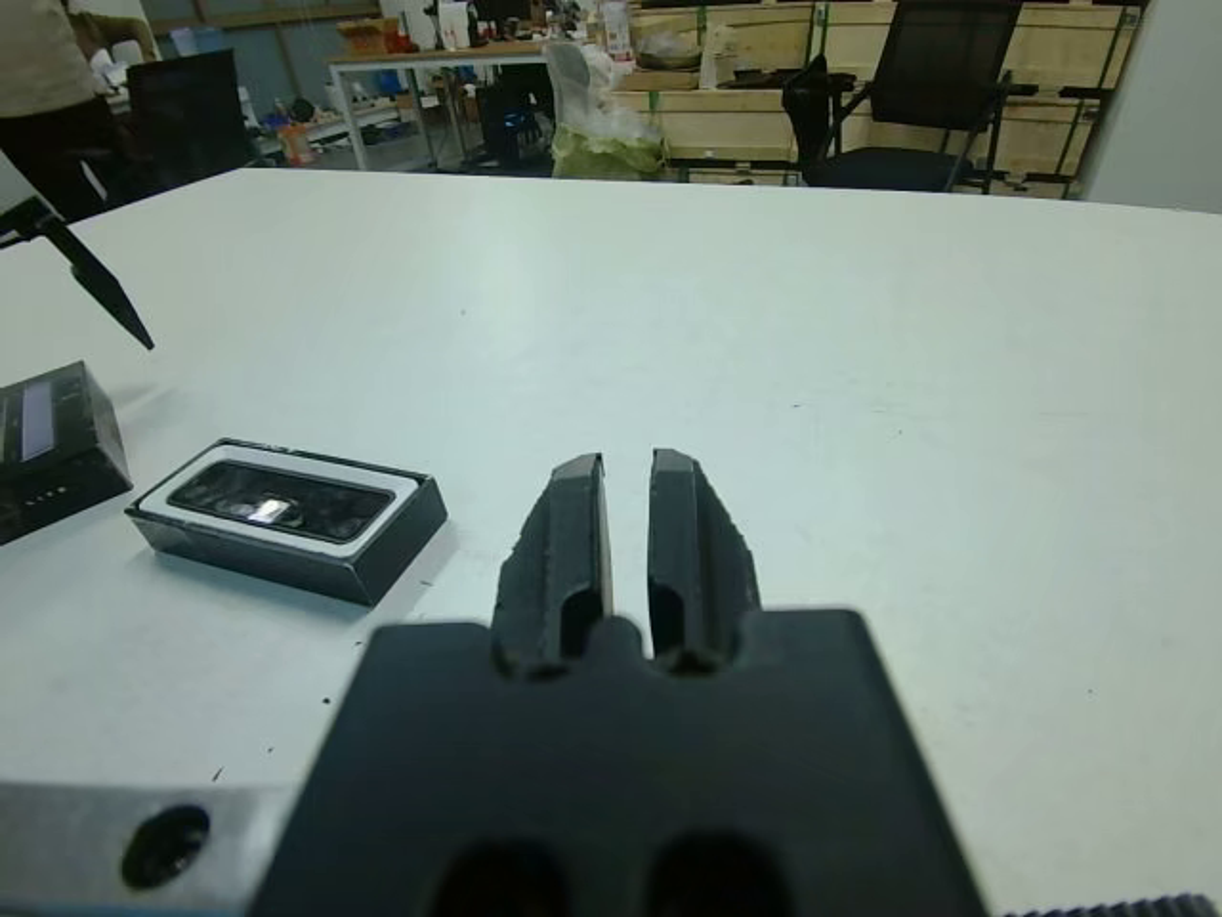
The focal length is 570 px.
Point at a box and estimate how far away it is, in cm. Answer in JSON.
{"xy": [287, 543], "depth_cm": 19.2}
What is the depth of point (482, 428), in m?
0.28
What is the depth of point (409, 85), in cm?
359.6
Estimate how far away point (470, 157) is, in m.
3.54
